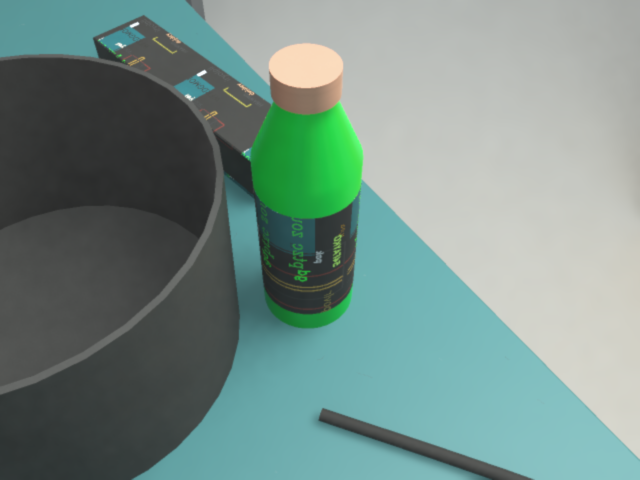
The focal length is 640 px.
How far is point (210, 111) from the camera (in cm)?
42.7
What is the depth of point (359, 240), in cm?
40.4
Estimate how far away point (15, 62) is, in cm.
33.2
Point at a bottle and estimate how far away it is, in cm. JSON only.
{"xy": [307, 189], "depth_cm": 27.6}
